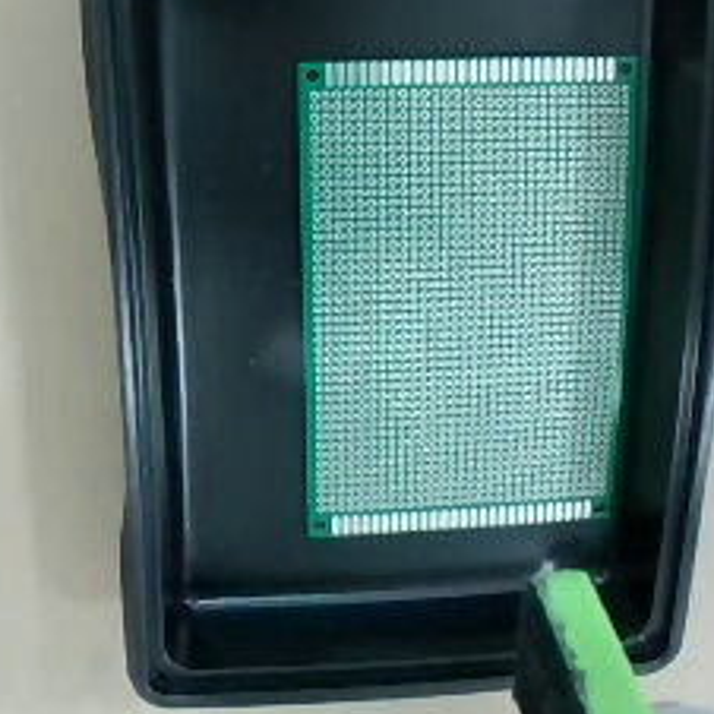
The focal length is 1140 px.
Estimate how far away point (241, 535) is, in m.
0.281
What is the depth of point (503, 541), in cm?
28.2
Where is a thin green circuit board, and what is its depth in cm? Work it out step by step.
Location: (465, 184)
Edge pixels: (305, 299), (627, 293)
Size in pixels = √((627 - 305)² + (299 - 293)²) = 322 px
True size ≈ 7.9 cm
Distance from the camera = focal length · true size / size in pixels = 1140 · 7.9 / 322 = 28.0 cm
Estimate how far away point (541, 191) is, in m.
0.257
